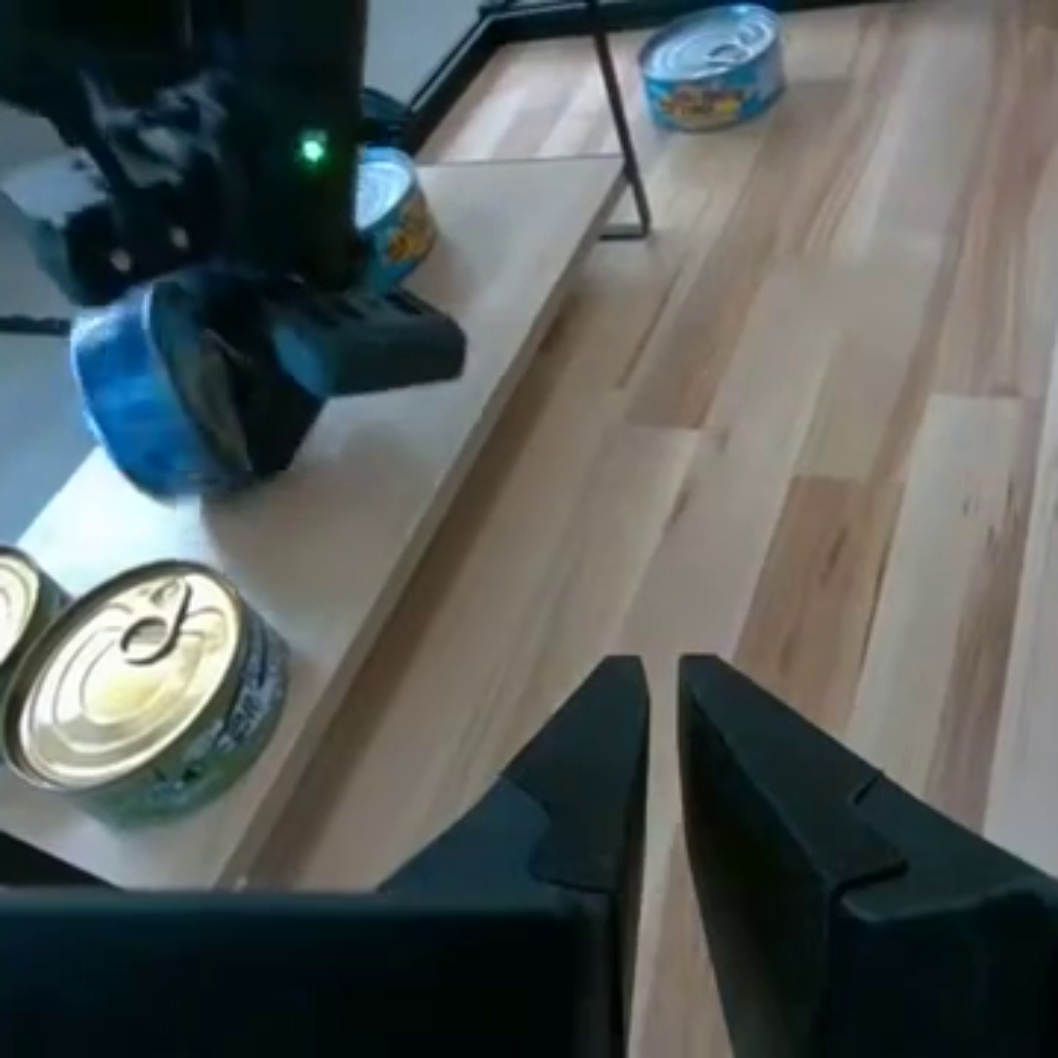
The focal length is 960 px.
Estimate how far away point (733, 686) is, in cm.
9.6
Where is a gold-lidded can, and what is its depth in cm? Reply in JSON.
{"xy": [142, 709], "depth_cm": 29.6}
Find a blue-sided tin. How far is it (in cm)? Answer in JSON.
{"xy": [715, 54], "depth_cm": 54.9}
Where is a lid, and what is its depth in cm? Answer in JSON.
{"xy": [142, 650], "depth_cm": 31.2}
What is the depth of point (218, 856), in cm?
29.2
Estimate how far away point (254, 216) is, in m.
0.310
